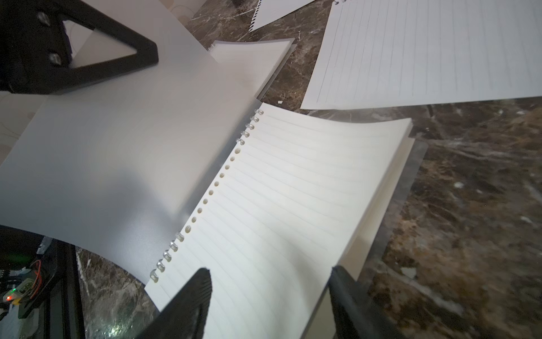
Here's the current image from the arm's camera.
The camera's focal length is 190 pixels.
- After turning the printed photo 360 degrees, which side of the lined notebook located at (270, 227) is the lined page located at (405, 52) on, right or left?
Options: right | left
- right
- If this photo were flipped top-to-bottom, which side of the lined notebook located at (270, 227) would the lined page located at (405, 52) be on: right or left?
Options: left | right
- right
